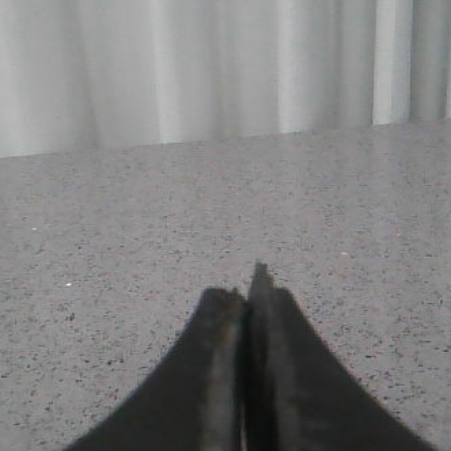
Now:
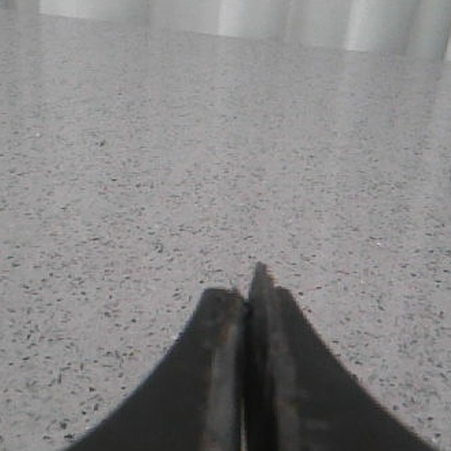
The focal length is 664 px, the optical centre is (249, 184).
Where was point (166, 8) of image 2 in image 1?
[110, 128]
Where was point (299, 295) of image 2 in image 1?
out of view
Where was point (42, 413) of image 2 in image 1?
out of view
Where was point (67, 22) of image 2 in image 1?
[20, 163]
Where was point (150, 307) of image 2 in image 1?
out of view
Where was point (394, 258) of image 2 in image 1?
hidden
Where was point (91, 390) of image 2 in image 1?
out of view
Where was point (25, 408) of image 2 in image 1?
out of view
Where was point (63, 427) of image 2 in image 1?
out of view
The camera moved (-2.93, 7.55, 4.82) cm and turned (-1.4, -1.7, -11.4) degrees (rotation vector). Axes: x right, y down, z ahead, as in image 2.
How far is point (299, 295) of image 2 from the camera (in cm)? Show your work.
Match in image 1: out of view, so can't triangulate
Depth ≈ 27.0 cm
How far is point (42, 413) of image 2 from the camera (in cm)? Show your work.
Match in image 1: out of view, so can't triangulate
Depth ≈ 19.9 cm
